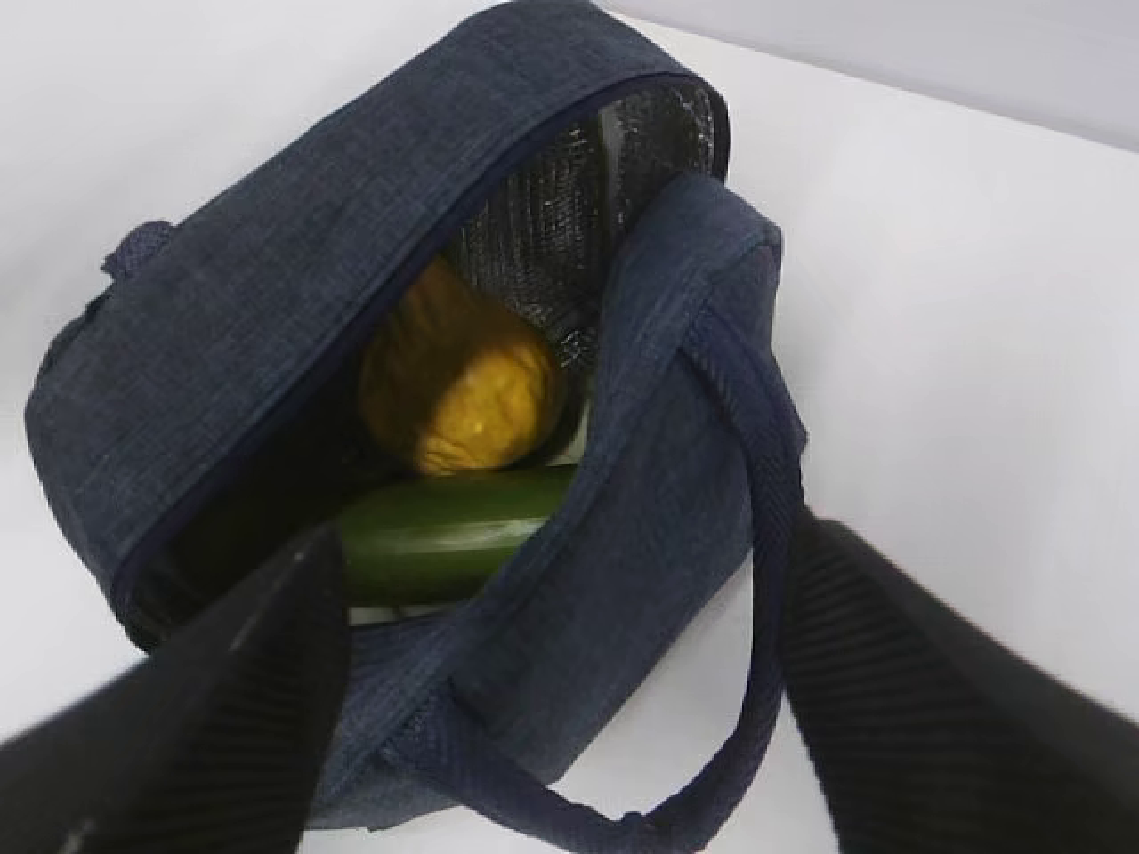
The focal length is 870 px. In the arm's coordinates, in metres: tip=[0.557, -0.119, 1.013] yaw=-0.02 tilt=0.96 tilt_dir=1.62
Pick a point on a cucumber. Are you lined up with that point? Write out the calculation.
Cucumber: pixel (424, 541)
Spot straight below the gripper: (617, 780)
Gap right in the picture ≈ -0.051 m
Gap up in the picture ≈ 0.054 m
Picture right, in the arm's axes = (cos(yaw), sin(yaw)) = (cos(-0.02), sin(-0.02)) = (1.000, -0.020)
Picture up, in the arm's axes = (-sin(yaw), cos(yaw)) = (0.020, 1.000)
Move = gap right × picture right + gap up × picture up = -0.051 × (1.000, -0.020) + 0.054 × (0.020, 1.000) = (-0.050, 0.055) m
Target = tip + move = (0.557, -0.119) + (-0.050, 0.055) = (0.507, -0.064) m
Length of the move = √((-0.050)² + 0.055²) = 0.074 m
Lined up (within 0.02 m)? 0.074 ≥ 0.02, so no
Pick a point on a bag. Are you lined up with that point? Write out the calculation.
Bag: pixel (540, 150)
Spot straight below the gripper: (617, 780)
Gap right in the picture ≈ -0.007 m
Gap up in the picture ≈ 0.120 m
Picture right, in the arm's axes = (cos(yaw), sin(yaw)) = (cos(-0.02), sin(-0.02)) = (1.000, -0.020)
Picture up, in the arm's axes = (-sin(yaw), cos(yaw)) = (0.020, 1.000)
Move = gap right × picture right + gap up × picture up = -0.007 × (1.000, -0.020) + 0.120 × (0.020, 1.000) = (-0.005, 0.120) m
Target = tip + move = (0.557, -0.119) + (-0.005, 0.120) = (0.552, 0.001) m
Length of the move = √((-0.005)² + 0.120²) = 0.120 m
Lined up (within 0.02 m)? 0.120 ≥ 0.02, so no
